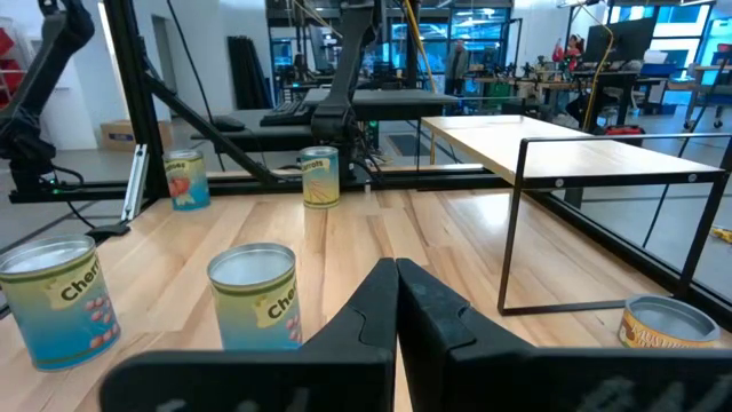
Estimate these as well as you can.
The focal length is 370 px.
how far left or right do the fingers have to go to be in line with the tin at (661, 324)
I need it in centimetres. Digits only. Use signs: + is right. 25.3
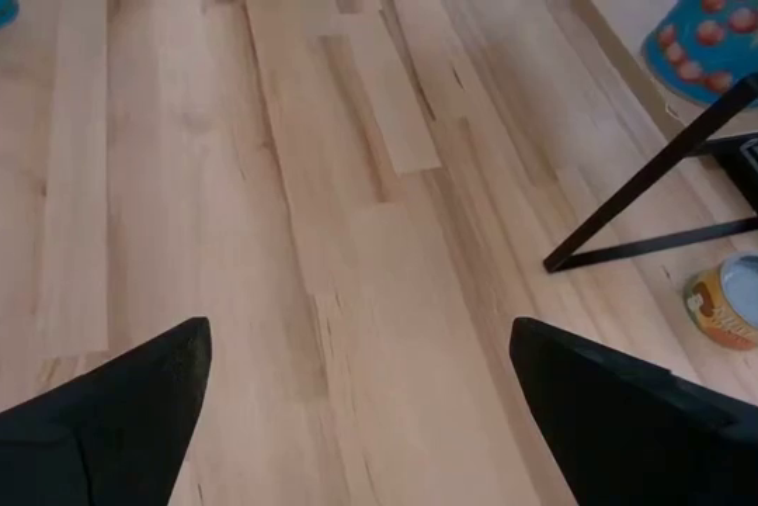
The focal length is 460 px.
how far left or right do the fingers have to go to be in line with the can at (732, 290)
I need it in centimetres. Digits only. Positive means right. 27.5
